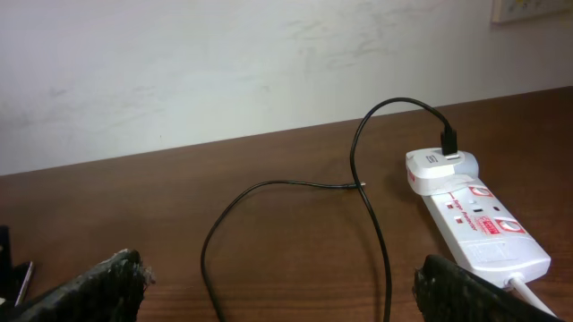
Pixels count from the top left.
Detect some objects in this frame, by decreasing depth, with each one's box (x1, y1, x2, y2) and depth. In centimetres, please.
1. black USB cable: [201, 97, 458, 322]; 32.6 cm
2. white USB charger: [406, 148, 554, 315]; 26.8 cm

